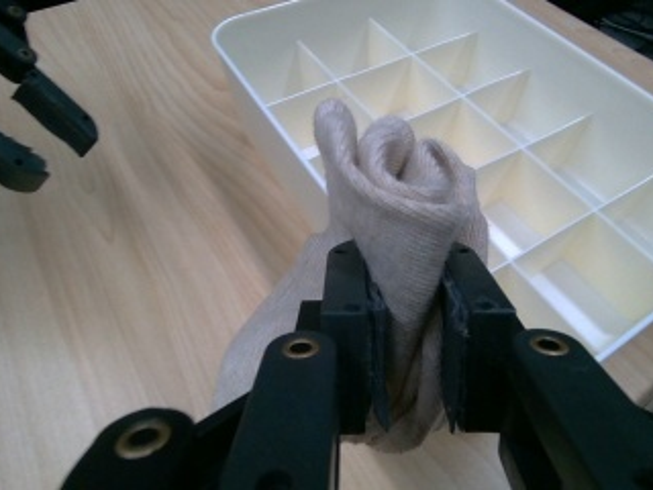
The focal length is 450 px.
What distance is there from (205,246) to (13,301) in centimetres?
11.2

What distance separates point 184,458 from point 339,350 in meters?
0.028

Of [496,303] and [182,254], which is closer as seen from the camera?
[496,303]

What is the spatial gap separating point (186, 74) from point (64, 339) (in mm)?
246

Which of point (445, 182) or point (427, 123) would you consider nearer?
point (445, 182)

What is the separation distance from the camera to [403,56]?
0.317 meters

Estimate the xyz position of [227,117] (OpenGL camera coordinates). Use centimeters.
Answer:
(-7.8, 10.2, -36.1)

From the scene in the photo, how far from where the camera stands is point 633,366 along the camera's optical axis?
22.8 cm

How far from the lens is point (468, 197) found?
0.296 feet

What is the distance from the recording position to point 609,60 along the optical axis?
38.7 centimetres

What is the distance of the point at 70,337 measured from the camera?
257mm

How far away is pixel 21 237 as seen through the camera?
0.983 ft

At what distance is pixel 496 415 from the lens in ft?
0.249

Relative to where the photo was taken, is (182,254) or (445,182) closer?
(445,182)

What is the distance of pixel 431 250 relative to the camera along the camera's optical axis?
3.41 inches

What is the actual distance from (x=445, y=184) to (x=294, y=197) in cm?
20.7

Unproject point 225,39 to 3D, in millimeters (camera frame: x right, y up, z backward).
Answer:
(-66, 135, -297)

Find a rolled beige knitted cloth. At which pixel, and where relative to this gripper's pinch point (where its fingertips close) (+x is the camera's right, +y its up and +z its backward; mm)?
(398,205), offset (-3, 14, 25)
